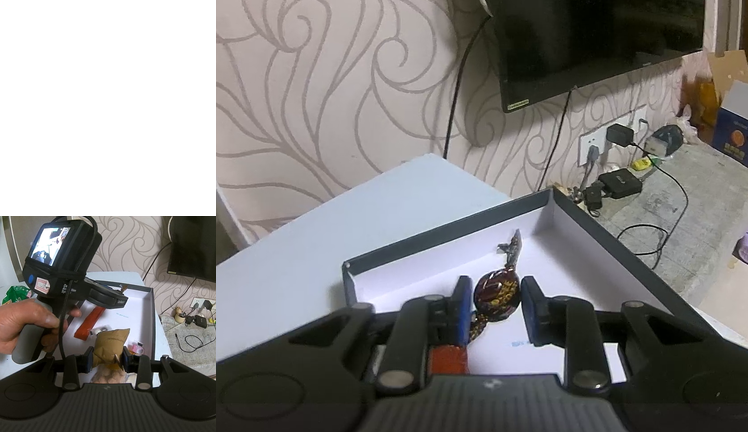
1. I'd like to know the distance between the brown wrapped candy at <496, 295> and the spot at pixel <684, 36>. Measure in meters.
~1.023 m
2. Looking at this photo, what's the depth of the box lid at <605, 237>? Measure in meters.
~0.210 m
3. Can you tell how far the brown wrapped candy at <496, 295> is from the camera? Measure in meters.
~0.141 m
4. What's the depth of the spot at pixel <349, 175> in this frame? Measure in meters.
~0.479 m
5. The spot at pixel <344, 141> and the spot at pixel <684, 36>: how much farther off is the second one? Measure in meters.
~0.293 m
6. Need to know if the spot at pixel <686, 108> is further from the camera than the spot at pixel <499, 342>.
yes
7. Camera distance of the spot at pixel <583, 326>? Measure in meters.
~0.084 m
